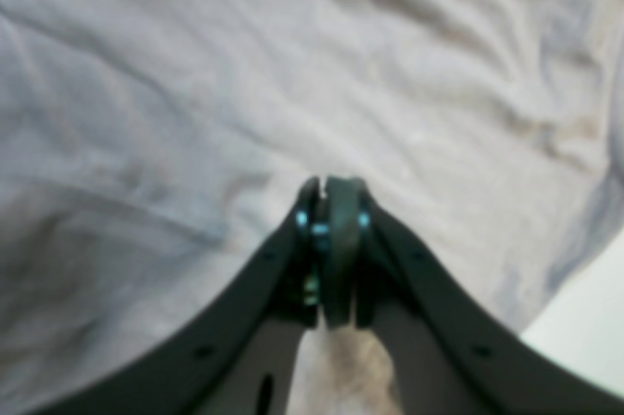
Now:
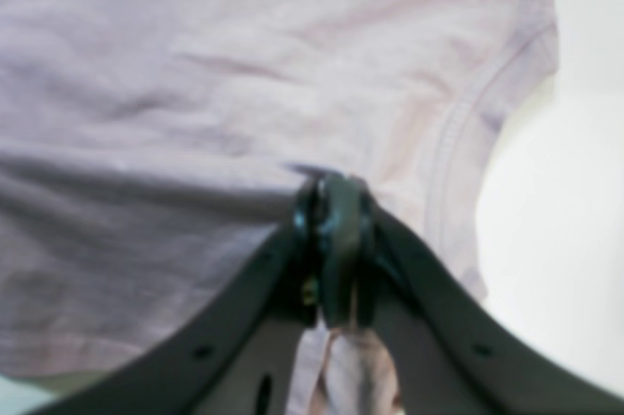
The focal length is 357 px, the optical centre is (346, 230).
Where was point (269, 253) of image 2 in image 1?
on the gripper
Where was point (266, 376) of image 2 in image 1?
on the gripper
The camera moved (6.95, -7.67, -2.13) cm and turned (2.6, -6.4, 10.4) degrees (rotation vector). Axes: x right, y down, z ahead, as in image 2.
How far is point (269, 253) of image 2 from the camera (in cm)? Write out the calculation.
Match in image 1: it moves with the camera, so can't triangulate
Estimated depth: about 8.7 cm
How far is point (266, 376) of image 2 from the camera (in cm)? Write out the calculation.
Match in image 1: it moves with the camera, so can't triangulate
Estimated depth: about 7.4 cm
